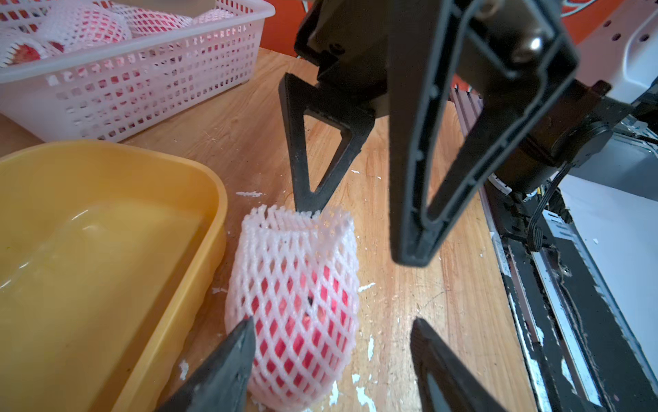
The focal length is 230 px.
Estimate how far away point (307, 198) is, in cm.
13.8
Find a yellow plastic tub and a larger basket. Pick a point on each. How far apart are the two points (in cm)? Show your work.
Yellow plastic tub: at (113, 238), depth ≈ 20.0 cm
Larger basket: at (104, 92), depth ≈ 22.8 cm
Gap across the image ≈ 13.6 cm
Depth gap = 22.8 − 20.0 = 2.8 cm
Straight-line distance = √(gap across the image² + depth gap²) = √(13.6² + 2.8²) = 13.9 cm
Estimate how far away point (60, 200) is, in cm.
19.0
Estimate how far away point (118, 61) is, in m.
0.227
